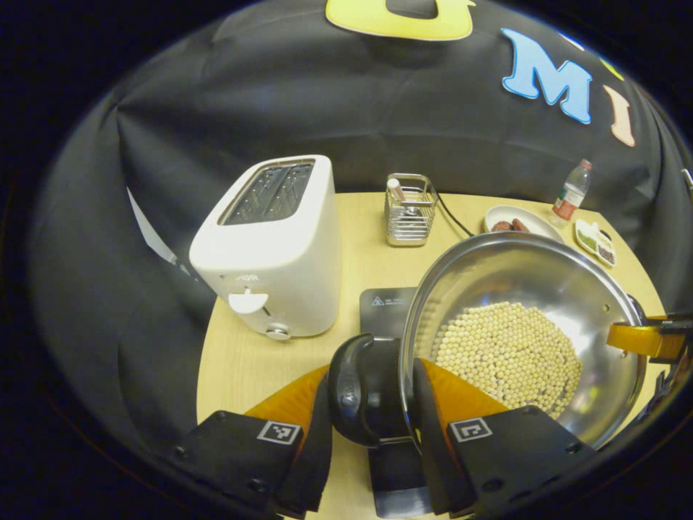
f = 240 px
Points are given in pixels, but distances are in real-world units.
Tell me the distance between point (548, 310) and point (395, 206). Reply in plain English.
approx 28.1 cm
Need the closer of point (548, 310) and point (395, 206) to the camera. Reply in plain English.
It's point (548, 310).
If I'm looking through this camera, how far away is point (541, 154)? Reply in plain English.
The depth is 38.7 cm.
Report the depth value at point (520, 160). Reply in plain English.
Approximately 41.8 cm.
depth of point (317, 266)
Reply in plain English.
Estimated at 21.1 cm.
Give an estimate of the distance between point (541, 154) and point (520, 160). Reply in plain English.
It comes to 8.4 cm.
In the actual world, point (317, 266) is how far from point (295, 300)? Reply in plain English.
Close to 4.3 cm.
